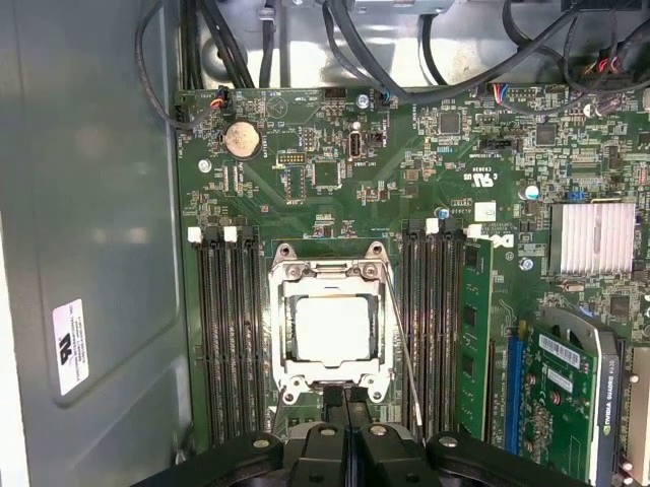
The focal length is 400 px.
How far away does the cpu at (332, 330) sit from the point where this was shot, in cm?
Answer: about 24 cm
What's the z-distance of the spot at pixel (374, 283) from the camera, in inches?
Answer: about 9 in
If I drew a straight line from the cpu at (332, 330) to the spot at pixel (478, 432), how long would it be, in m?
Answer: about 0.10 m
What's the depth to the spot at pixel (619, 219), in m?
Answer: about 0.24 m
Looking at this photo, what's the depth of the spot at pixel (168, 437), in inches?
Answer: about 9 in
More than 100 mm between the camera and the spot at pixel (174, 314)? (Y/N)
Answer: Y
